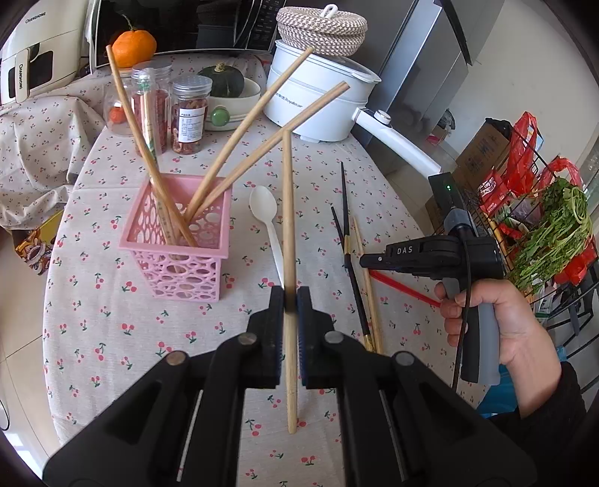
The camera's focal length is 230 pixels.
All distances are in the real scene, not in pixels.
The distance from the point at <462, 256> to the point at <176, 288> is 25.7 cm.
The distance from the point at <197, 121> to the point at <97, 301> is 27.0 cm.
The distance from the point at <158, 332> to the point at <174, 188> is 13.5 cm.
Out of the point at <197, 121> and the point at <158, 332>, closest to the camera is the point at <158, 332>.
The point at <236, 215> sits deeper in the scene than the point at <176, 288>, by 10.5 cm.
From the look of it, the point at <174, 188> is 17.6 cm from the camera.
